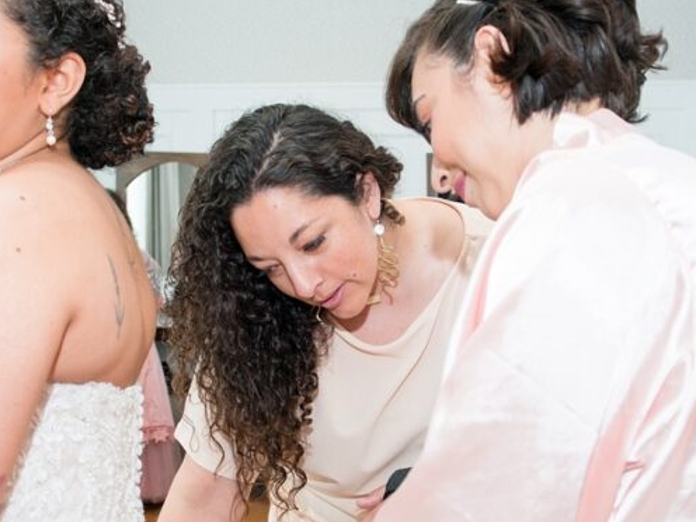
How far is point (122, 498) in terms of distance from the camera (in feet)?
3.65

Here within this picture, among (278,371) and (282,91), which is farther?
(282,91)

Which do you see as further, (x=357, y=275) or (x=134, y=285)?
(x=357, y=275)

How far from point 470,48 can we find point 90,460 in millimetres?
591

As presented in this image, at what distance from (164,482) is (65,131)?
162 inches

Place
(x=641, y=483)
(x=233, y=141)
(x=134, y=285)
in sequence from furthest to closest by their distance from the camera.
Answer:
(x=233, y=141), (x=134, y=285), (x=641, y=483)

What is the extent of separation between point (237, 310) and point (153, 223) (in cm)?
388

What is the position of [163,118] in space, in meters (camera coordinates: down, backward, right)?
(-0.74, -5.56, -0.97)

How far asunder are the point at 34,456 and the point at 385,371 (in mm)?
748

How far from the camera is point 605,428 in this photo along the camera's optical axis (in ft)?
2.76

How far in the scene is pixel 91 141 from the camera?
117cm

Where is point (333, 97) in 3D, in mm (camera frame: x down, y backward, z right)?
(-824, -5356, -73)

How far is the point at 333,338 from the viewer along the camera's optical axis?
5.64 ft

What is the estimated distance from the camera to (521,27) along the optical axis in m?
1.10

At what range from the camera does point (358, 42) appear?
17.5 feet

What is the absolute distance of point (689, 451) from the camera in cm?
88

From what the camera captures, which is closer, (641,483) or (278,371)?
(641,483)

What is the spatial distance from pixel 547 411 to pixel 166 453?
4395mm

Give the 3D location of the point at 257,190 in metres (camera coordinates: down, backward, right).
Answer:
(-0.11, -1.58, -0.14)

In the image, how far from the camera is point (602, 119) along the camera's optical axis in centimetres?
107

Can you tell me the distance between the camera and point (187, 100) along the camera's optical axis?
549 centimetres

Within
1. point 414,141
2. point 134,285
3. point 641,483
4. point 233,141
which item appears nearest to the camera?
point 641,483

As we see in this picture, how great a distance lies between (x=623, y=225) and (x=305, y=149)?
787mm
